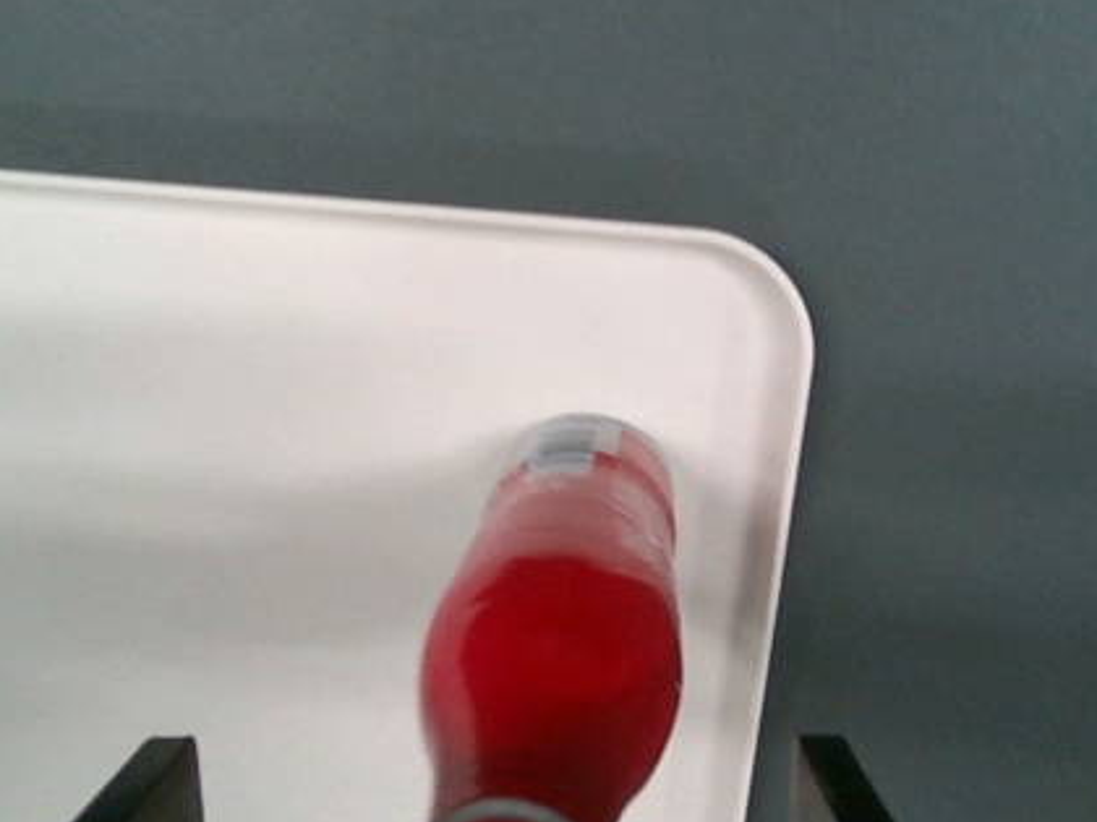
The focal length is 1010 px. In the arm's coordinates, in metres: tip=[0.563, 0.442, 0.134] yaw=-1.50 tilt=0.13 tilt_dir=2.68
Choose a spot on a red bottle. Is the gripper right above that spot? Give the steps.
Red bottle: pixel (552, 664)
Going straight down, the gripper lands at: (486, 756)
Gap right in the image ≈ 0.010 m
Gap up in the image ≈ 0.007 m
Image right, in the arm's axes = (cos(yaw), sin(yaw)) = (cos(-1.50), sin(-1.50)) = (0.071, -0.997)
Image up, in the arm's axes = (-sin(yaw), cos(yaw)) = (0.997, 0.071)
Move = gap right · image right + gap up · image up = 0.010 · (0.071, -0.997) + 0.007 · (0.997, 0.071) = (0.008, -0.009) m
Target = tip + move = (0.563, 0.442) + (0.008, -0.009) = (0.571, 0.433) m
Length of the move = √(0.008² + (-0.009)²) = 0.012 m
Lined up (within 0.02 m)? 0.012 < 0.02, so yes
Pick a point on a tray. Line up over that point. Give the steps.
Tray: pixel (87, 468)
Going straight down, the gripper lands at: (486, 756)
Gap right in the image ≈ -0.147 m
Gap up in the image ≈ -0.002 m
Image right, in the arm's axes = (cos(yaw), sin(yaw)) = (cos(-1.50), sin(-1.50)) = (0.071, -0.997)
Image up, in the arm's axes = (-sin(yaw), cos(yaw)) = (0.997, 0.071)
Move = gap right · image right + gap up · image up = -0.147 · (0.071, -0.997) + (-0.002) · (0.997, 0.071) = (-0.012, 0.146) m
Target = tip + move = (0.563, 0.442) + (-0.012, 0.146) = (0.551, 0.588) m
Length of the move = √((-0.012)² + 0.146²) = 0.146 m
Lined up already (within 0.02 m)? 0.146 ≥ 0.02, so no
